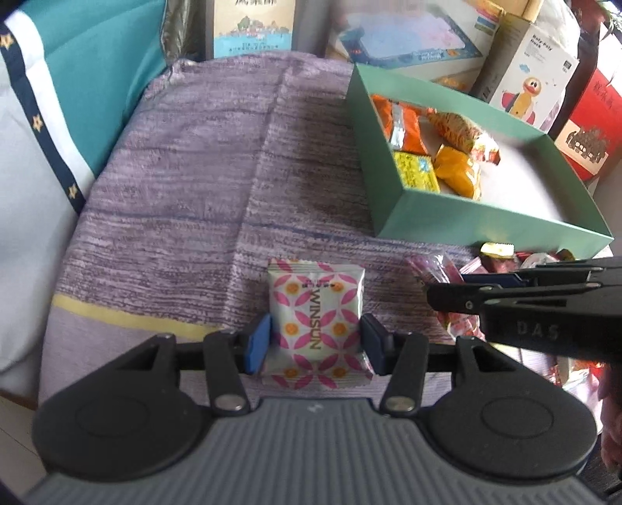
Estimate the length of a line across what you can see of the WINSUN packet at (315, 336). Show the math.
Physical size ≈ 6.2 cm
Opposite edges: (313, 379), (320, 262)
Size in the image = √((320 − 313)² + (379 − 262)²) = 117 px
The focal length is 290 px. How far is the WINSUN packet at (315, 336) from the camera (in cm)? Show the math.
Depth = focal length × physical size / size in the image = 290 × 6.2 / 117 = 15.4 cm
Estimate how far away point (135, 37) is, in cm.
25.5
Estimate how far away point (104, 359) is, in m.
0.141
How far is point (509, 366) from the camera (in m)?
0.069
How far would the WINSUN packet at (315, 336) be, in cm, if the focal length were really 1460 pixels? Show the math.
Depth = focal length × physical size / size in the image = 1460 × 6.2 / 117 = 77.4 cm
